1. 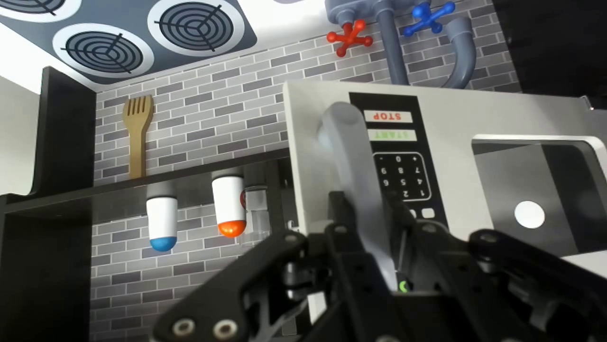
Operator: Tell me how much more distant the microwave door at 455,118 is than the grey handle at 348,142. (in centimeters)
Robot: The depth offset of the microwave door at 455,118 relative to the grey handle at 348,142 is 6 centimetres.
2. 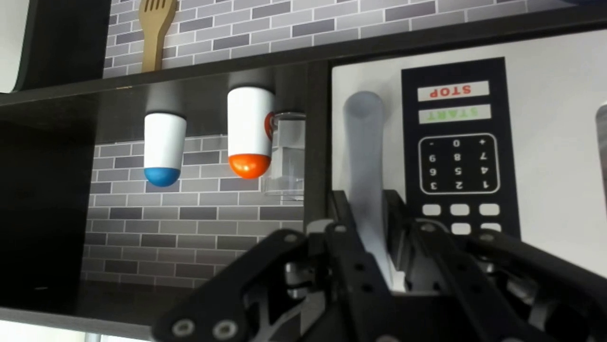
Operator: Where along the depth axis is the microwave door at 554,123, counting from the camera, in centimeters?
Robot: The range from the camera to the microwave door at 554,123 is 17 centimetres.
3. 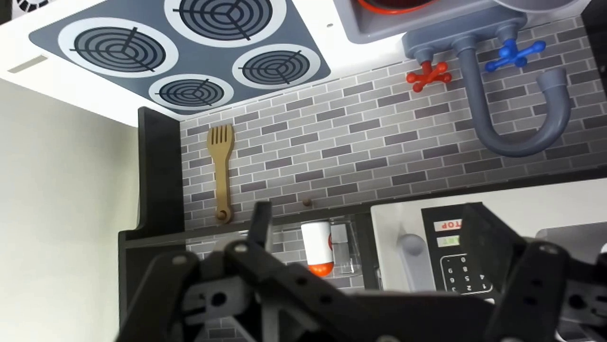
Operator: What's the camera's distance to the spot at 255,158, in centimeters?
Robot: The distance between the camera and the spot at 255,158 comes out to 51 centimetres.
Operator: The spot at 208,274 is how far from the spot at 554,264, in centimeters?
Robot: Taking depth into account, the spot at 554,264 and the spot at 208,274 are 10 centimetres apart.
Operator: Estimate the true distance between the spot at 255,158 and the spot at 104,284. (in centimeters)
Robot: Measured in 3D, the distance from the spot at 255,158 to the spot at 104,284 is 35 centimetres.
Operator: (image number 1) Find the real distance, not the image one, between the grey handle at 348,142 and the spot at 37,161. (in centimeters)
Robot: The distance from the grey handle at 348,142 to the spot at 37,161 is 45 centimetres.
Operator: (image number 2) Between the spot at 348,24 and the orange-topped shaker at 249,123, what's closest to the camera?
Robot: Between the spot at 348,24 and the orange-topped shaker at 249,123, the one more in the foreground is the orange-topped shaker at 249,123.
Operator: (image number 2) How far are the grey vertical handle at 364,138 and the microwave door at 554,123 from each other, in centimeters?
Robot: From the grey vertical handle at 364,138 to the microwave door at 554,123 it is 9 centimetres.
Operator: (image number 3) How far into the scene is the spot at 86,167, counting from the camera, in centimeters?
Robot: The spot at 86,167 appears at a camera distance of 64 centimetres.
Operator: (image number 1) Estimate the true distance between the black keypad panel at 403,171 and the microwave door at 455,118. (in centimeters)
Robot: The distance separating the black keypad panel at 403,171 and the microwave door at 455,118 is roughly 6 centimetres.
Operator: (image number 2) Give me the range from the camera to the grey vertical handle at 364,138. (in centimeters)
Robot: The grey vertical handle at 364,138 lies at roughly 17 centimetres from the camera.
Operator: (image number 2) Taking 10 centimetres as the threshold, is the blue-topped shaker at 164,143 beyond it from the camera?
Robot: yes
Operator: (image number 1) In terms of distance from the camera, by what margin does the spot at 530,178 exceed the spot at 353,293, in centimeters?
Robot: From the camera, the spot at 530,178 is more distant than the spot at 353,293 by 28 centimetres.
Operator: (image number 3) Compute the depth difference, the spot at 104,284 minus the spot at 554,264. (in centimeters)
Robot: The front-to-back separation from the spot at 554,264 back to the spot at 104,284 is 50 centimetres.
